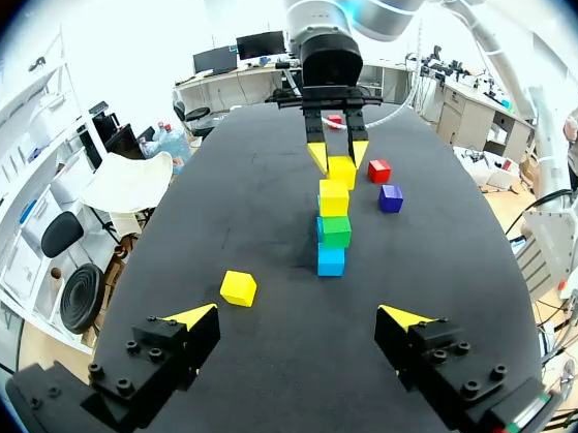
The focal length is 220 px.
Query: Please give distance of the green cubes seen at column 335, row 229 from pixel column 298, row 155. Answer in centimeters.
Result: Around 26.9 centimeters.
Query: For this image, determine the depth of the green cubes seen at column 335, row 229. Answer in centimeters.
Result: Around 23.3 centimeters.
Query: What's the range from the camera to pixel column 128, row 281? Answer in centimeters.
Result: Around 27.5 centimeters.
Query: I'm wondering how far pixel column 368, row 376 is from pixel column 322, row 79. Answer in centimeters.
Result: Around 34.7 centimeters.
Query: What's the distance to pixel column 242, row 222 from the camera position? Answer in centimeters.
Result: Around 33.6 centimeters.
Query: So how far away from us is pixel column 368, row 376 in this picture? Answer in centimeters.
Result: Around 16.8 centimeters.
